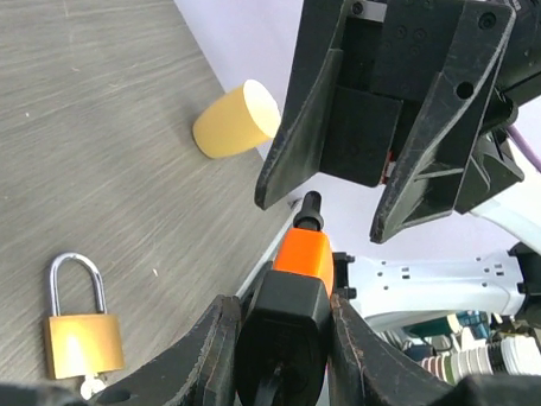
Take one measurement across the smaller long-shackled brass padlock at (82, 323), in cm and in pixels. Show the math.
Physical span: about 6.1 cm
Opposite edges: (46, 329), (117, 319)
Span in pixels = sqrt((117 - 46)^2 + (329 - 319)^2) = 72 px
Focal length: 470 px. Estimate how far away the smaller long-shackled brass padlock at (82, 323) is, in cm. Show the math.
Distance from the camera = focal length * physical span / span in pixels = 470 * 6.1 / 72 = 39.8 cm
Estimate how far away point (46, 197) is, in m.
0.42
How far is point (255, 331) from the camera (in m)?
0.12
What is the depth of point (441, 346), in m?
1.07
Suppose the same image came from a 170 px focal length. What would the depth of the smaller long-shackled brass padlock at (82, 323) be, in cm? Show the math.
Distance from the camera = focal length * physical span / span in pixels = 170 * 6.1 / 72 = 14.4 cm
